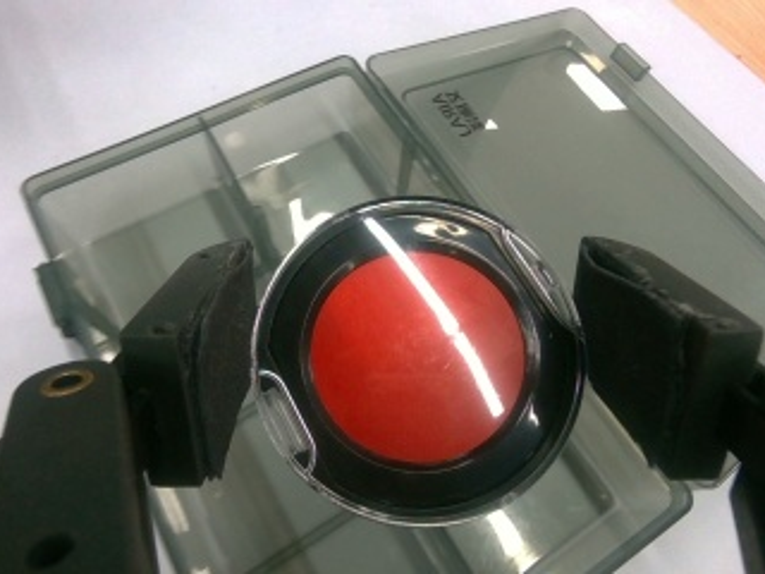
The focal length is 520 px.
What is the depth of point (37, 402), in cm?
6.4
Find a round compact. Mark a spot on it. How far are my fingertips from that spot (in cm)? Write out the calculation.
Where the fingertips would meet: pixel (418, 317), depth ≈ 11.2 cm
Round compact: pixel (417, 336), depth ≈ 8.5 cm
Ahead = object depth − fingertip depth = 8.5 − 11.2 = -2.7 cm
Right of the fingertips ≈ -0.2 cm
Down from the fingertips ≈ 0.2 cm
Distance = √(ahead² + right² + down²) = √((-2.7)² + (-0.2)² + 0.2²) = 2.7 cm
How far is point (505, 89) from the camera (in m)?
0.26
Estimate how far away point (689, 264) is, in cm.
22.0
